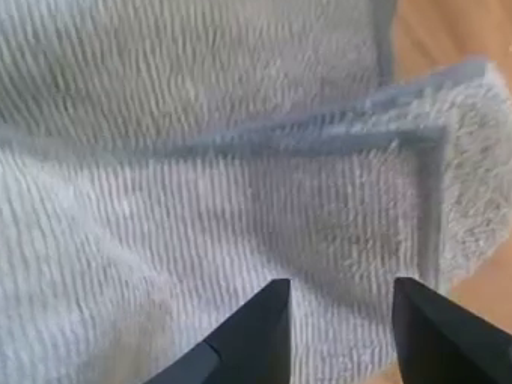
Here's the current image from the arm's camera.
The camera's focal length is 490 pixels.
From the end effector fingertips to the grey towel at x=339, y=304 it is thirty-eight millimetres.
